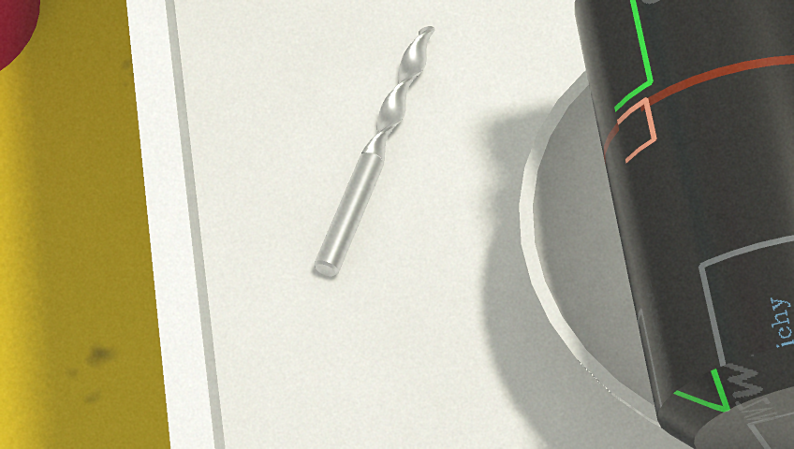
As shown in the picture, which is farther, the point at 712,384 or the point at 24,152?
the point at 24,152

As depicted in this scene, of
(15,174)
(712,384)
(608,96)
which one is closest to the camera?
(712,384)

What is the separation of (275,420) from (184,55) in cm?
10.4

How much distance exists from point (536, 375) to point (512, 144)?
6.3 cm

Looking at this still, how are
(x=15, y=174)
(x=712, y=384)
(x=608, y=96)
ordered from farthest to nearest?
(x=15, y=174)
(x=608, y=96)
(x=712, y=384)

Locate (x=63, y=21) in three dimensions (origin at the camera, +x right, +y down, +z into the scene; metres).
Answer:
(-0.085, -0.052, 0.530)

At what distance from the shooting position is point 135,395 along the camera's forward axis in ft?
1.562

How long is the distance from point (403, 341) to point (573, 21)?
0.333 ft

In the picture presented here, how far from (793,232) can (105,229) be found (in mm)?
181

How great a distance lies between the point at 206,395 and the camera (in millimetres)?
343

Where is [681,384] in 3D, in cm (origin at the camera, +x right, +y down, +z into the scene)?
(5.4, 3.0, 39.3)

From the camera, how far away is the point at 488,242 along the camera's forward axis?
1.621 feet

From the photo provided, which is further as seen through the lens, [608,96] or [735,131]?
[608,96]

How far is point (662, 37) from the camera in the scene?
0.412 metres

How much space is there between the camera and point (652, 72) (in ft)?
1.351

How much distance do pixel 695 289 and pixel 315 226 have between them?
0.128 m

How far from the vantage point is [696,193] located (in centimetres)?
39.8

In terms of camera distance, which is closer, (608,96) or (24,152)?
(608,96)

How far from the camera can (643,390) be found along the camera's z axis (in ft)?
1.501

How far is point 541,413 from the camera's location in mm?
471

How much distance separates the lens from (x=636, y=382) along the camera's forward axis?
1.508 feet

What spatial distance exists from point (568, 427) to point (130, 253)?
11.2cm

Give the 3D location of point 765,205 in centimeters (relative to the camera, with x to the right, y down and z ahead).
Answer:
(6.9, -0.4, 39.1)
